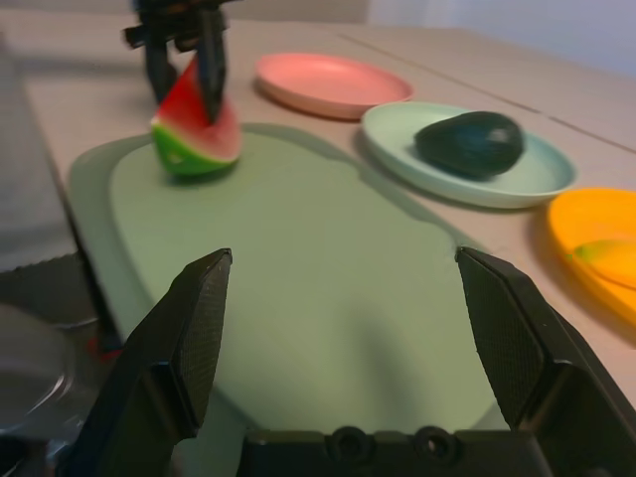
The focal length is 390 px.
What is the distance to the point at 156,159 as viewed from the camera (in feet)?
0.911

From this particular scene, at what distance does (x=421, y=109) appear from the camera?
40.1 centimetres

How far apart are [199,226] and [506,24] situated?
1045mm

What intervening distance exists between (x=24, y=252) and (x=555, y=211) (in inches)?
43.01

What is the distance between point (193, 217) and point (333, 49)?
1.636 ft

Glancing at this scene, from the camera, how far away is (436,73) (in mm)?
599

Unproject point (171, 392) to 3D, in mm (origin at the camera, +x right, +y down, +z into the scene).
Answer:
(-29, 32, 80)

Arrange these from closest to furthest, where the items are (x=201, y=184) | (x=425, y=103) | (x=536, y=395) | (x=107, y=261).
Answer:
(x=536, y=395) < (x=107, y=261) < (x=201, y=184) < (x=425, y=103)

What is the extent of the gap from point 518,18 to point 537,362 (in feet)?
3.643

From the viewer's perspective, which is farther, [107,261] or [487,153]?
[487,153]

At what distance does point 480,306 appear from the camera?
111 millimetres

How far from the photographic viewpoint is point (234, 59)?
506 millimetres

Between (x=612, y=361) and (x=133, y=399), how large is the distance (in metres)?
0.230

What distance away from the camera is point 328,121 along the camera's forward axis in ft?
1.269

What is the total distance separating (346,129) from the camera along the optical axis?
1.245ft

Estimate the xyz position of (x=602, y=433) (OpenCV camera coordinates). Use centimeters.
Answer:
(5.1, 3.5, 6.9)

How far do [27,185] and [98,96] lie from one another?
2.217 ft

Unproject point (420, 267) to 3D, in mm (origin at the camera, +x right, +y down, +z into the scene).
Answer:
(64, 18, 231)

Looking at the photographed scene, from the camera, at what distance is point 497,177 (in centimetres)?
32.6

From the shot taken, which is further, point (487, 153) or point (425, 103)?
point (425, 103)

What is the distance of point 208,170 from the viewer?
0.256 m

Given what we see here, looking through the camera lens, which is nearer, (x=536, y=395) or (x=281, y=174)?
(x=536, y=395)

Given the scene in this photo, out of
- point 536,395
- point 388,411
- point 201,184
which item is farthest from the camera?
point 201,184
